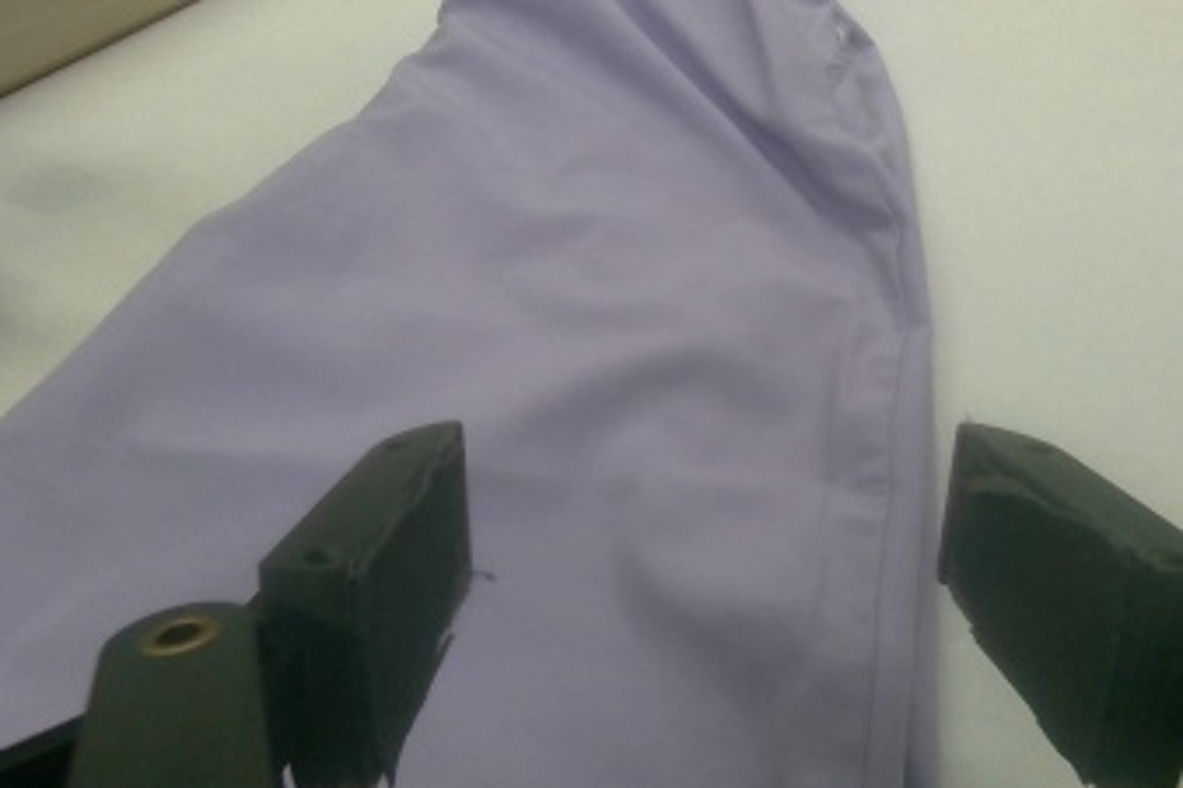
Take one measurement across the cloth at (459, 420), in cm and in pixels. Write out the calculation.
Real span ≈ 23.1 cm
Edge pixels: (1, 420), (929, 420)
Apparent span = 929 - 1 = 928 px
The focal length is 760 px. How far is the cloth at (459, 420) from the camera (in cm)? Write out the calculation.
Distance = focal length * real span / apparent span = 760 * 23.1 / 928 = 18.9 cm
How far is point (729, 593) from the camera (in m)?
0.158
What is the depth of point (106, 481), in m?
0.183
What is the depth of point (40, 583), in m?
0.174
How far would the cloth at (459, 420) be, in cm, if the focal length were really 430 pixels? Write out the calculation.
Distance = focal length * real span / apparent span = 430 * 23.1 / 928 = 10.7 cm
